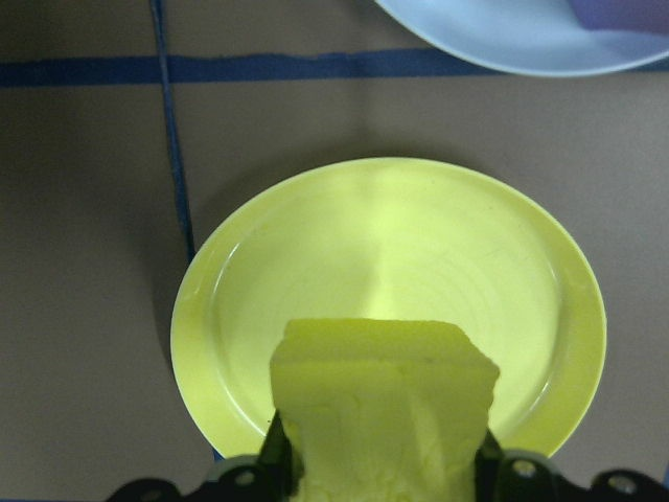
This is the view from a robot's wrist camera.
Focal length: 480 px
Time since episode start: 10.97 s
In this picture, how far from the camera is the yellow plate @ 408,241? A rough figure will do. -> Approximately 23 centimetres
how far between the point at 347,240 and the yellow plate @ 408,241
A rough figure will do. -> Approximately 3 centimetres
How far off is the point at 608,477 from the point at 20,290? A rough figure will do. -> Approximately 27 centimetres
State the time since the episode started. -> 10.97 s
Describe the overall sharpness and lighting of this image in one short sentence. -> The image is slightly soft and grainy, with fairly dim, uneven lighting.
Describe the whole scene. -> A gripper holds a yellow, spongy-looking block over a yellow plate on a grayish-brown surface marked with blue lines. Part of a pale bluish-white plate with a purple object on it is visible at the top right.
